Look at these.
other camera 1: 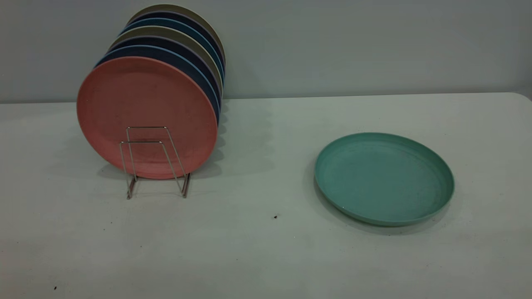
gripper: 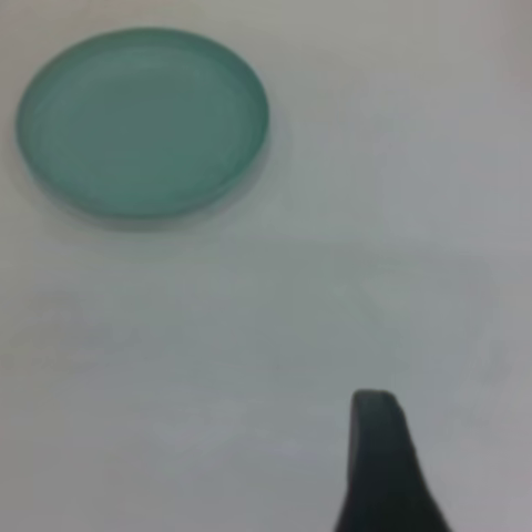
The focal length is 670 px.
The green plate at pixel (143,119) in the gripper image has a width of 20 cm.
